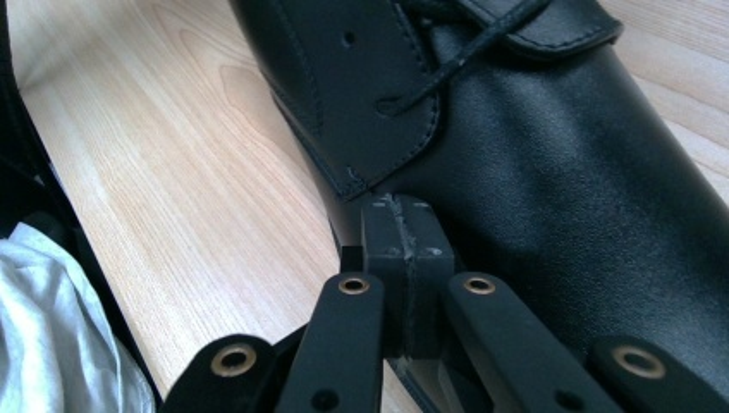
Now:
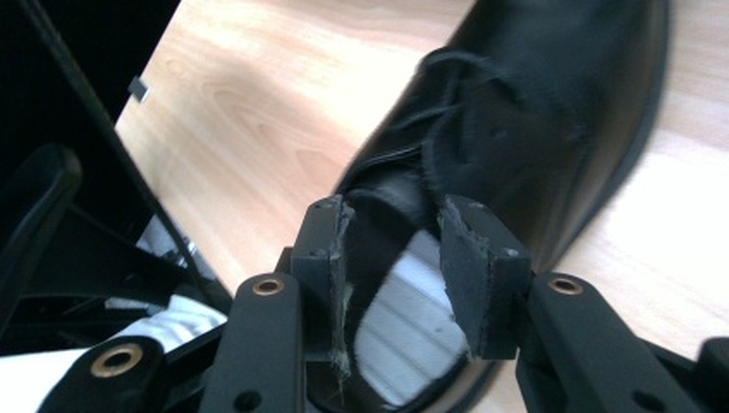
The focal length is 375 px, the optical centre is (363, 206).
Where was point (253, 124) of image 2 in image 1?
[173, 28]
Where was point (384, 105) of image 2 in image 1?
hidden
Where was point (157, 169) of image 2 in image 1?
[30, 63]
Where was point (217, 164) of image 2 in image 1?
[114, 68]
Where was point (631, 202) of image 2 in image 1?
hidden
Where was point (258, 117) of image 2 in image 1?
[182, 21]
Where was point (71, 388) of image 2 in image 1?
on the gripper
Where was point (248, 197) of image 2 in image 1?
[142, 112]
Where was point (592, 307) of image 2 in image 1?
on the gripper
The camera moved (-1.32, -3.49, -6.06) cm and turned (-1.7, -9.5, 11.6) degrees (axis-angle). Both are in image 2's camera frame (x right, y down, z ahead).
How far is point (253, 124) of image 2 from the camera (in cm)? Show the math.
Same point in image 1: (173, 28)
Lens distortion: small
With the camera's turn undone = (173, 28) rotated by (1.7, 9.5, -11.6) degrees = (213, 61)
Shift in y = 61 − 124 = -63 px
Pixels from centre = 61 − 206 = -145 px
Depth = (focal length × move down − pixels from centre × move ahead) / shift = (375 × (-3.49) − (-145) × (-6.06)) / (-63) = (-1308.75 − 878.7) / (-63) = -2187.45 / (-63) = 34.7 cm
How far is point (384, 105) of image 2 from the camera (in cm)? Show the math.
Same point in image 1: hidden, so can't triangulate
Estimated depth ≈ 26.8 cm
